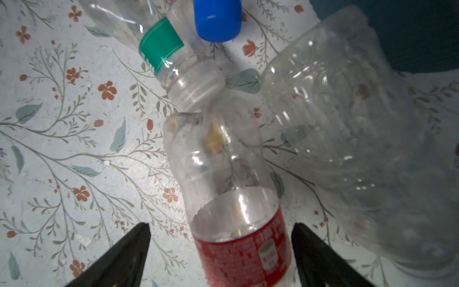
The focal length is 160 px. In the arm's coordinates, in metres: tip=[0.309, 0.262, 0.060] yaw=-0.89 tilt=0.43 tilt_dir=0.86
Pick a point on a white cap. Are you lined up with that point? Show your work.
White cap: at (201, 83)
Spot straight below the gripper: (219, 231)
Offset right in the image: about -0.012 m
Offset up in the image: about 0.083 m
Image right, in the arm's axes = (cos(yaw), sin(yaw)) = (cos(-0.89), sin(-0.89)) = (0.629, -0.777)
Image up, in the arm's axes = (-sin(yaw), cos(yaw)) = (0.777, 0.629)
Move = offset right * image right + offset up * image up = -0.012 * (0.629, -0.777) + 0.083 * (0.777, 0.629) = (0.057, 0.062) m
New position = tip + move = (0.309, 0.262) + (0.057, 0.062) = (0.366, 0.324) m
Length of the move = sqrt(0.057^2 + 0.062^2) = 0.084 m
Lined up (within 0.02 m)? 0.084 >= 0.02, so no
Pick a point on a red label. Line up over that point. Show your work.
Red label: at (247, 261)
Spot straight below the gripper: (219, 231)
Offset right in the image: about 0.016 m
Offset up in the image: about -0.008 m
Image right, in the arm's axes = (cos(yaw), sin(yaw)) = (cos(-0.89), sin(-0.89)) = (0.629, -0.777)
Image up, in the arm's axes = (-sin(yaw), cos(yaw)) = (0.777, 0.629)
Move = offset right * image right + offset up * image up = 0.016 * (0.629, -0.777) + (-0.008) * (0.777, 0.629) = (0.004, -0.017) m
New position = tip + move = (0.309, 0.262) + (0.004, -0.017) = (0.313, 0.245) m
Length of the move = sqrt(0.004^2 + (-0.017)^2) = 0.017 m
Lined up already (within 0.02 m)? 0.017 < 0.02, so yes
